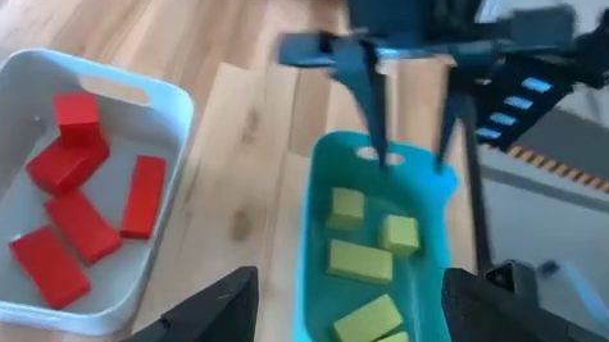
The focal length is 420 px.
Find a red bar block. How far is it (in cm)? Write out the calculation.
Location: (75, 105)
Edge pixels: (74, 94), (81, 144)
Size in the image = sqrt((81 - 74)^2 + (144 - 94)^2) = 50 px
Real size ≈ 3.9 cm
Depth = focal length * real size / size in the image = 420 * 3.9 / 50 = 32.8 cm
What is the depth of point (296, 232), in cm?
39.8
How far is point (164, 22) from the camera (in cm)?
47.4
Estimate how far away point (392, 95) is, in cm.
53.4
